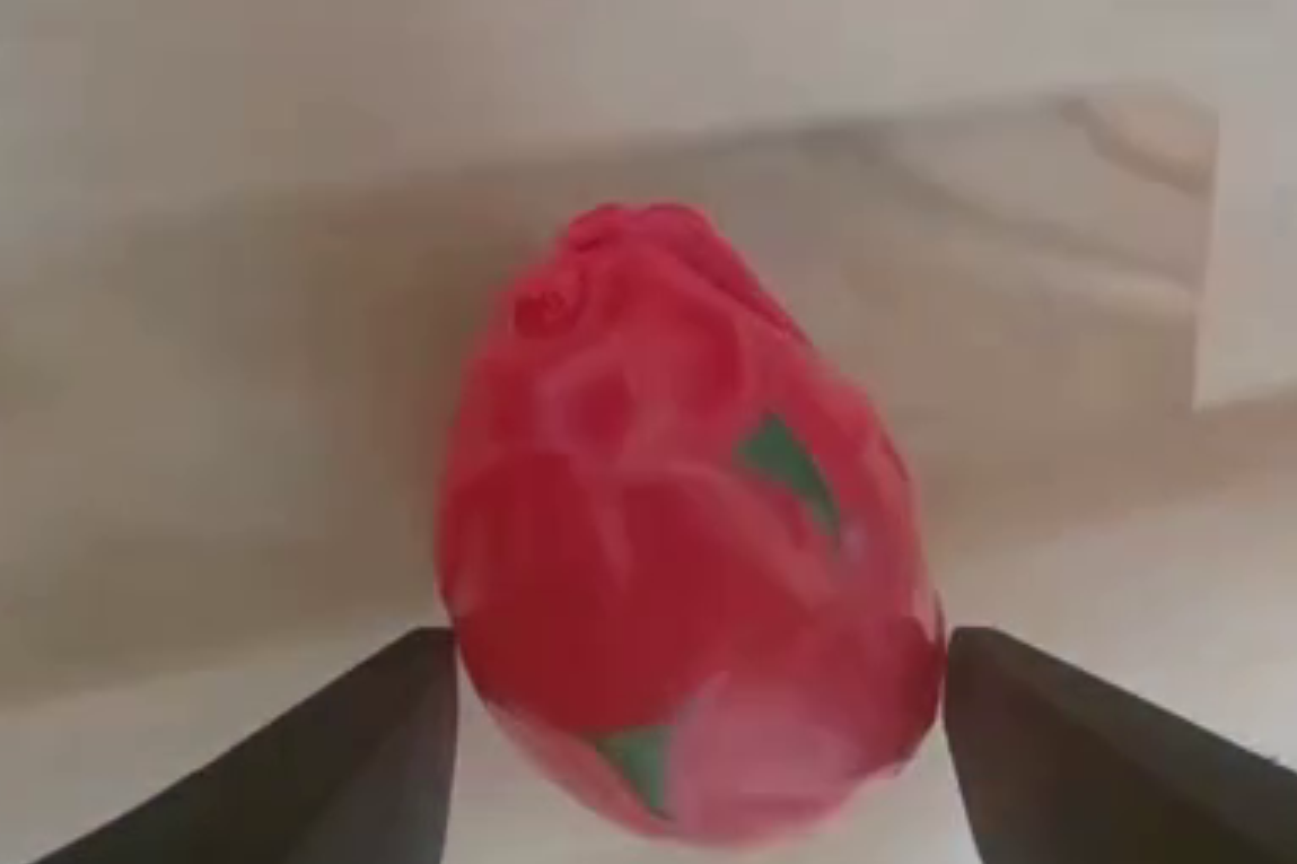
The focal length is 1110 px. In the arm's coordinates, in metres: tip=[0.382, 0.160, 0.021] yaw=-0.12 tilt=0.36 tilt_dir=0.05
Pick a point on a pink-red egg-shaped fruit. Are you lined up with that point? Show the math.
Pink-red egg-shaped fruit: pixel (685, 520)
Going straight down, the gripper lands at: (724, 663)
Offset right in the image ≈ -0.007 m
Offset up in the image ≈ 0.018 m
Image right, in the arm's axes = (cos(yaw), sin(yaw)) = (cos(-0.12), sin(-0.12)) = (0.993, -0.120)
Image up, in the arm's axes = (-sin(yaw), cos(yaw)) = (0.120, 0.993)
Move = offset right · image right + offset up · image up = -0.007 · (0.993, -0.120) + 0.018 · (0.120, 0.993) = (-0.005, 0.019) m
New position = tip + move = (0.382, 0.160) + (-0.005, 0.019) = (0.377, 0.179) m
Distance to move = √((-0.005)² + 0.019²) = 0.01965 m
Lined up (within 0.02 m)? 0.01965 < 0.02, so yes
